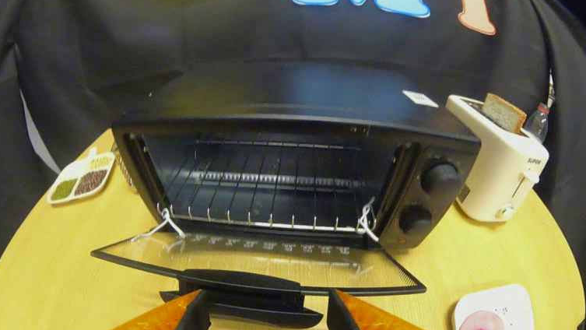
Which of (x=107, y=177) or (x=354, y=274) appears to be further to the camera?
(x=107, y=177)

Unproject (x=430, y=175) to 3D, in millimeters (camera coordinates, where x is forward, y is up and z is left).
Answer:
(201, -7, -121)

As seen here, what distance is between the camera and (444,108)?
233 mm

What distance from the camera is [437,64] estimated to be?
1.999 ft

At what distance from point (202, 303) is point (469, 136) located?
0.812 feet

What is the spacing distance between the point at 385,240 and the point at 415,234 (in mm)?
39

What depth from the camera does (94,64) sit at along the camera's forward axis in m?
0.508

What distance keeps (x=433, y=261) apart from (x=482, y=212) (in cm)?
14.3

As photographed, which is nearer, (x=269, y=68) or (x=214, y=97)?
(x=214, y=97)

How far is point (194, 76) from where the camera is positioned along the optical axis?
293mm

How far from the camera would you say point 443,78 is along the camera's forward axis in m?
0.633

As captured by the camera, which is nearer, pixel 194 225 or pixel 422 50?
pixel 194 225

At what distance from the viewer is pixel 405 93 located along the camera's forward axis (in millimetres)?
261

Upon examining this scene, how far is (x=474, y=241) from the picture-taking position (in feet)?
1.007

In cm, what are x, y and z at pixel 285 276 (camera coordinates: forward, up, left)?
(26.2, -14.4, 0.7)

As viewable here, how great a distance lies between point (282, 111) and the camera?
7.42 inches

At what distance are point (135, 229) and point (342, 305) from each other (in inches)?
12.85
